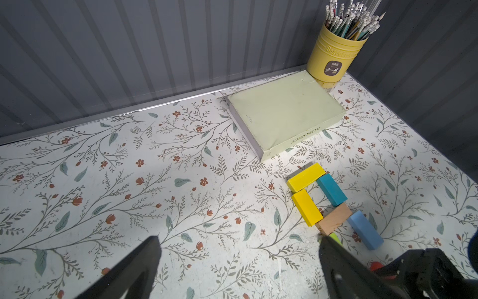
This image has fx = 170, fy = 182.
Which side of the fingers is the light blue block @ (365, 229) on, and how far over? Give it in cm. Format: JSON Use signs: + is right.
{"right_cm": 23.7}

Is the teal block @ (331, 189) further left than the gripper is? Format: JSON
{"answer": false}

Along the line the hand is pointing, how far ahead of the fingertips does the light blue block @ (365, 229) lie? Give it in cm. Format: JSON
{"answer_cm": 15.3}

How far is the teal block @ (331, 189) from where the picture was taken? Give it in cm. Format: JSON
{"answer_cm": 35.0}

